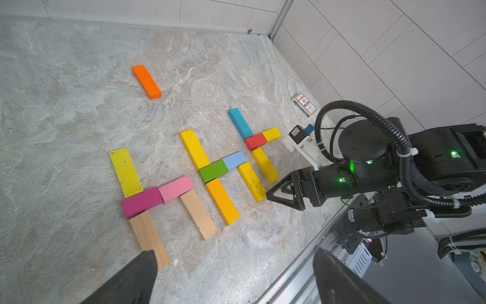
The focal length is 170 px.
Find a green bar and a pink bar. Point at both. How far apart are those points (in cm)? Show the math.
Green bar: at (213, 171), depth ≈ 36.4 cm
Pink bar: at (176, 188), depth ≈ 32.1 cm
Difference across the image ≈ 6.9 cm
Depth difference = 36.4 - 32.1 = 4.3 cm
Straight-line distance = √(difference across the image² + depth difference²) = √(6.9² + 4.3²) = 8.1 cm
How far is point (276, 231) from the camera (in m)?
0.371
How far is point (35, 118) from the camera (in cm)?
28.6
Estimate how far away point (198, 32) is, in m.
0.582
